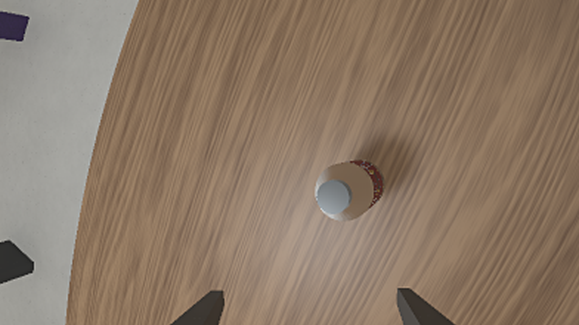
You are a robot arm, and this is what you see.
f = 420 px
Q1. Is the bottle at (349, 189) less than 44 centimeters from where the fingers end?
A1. Yes

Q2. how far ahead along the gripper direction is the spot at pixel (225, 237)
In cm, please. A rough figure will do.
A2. 39 centimeters.

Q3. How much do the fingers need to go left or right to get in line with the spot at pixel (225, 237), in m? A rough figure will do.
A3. About 0.11 meters left.

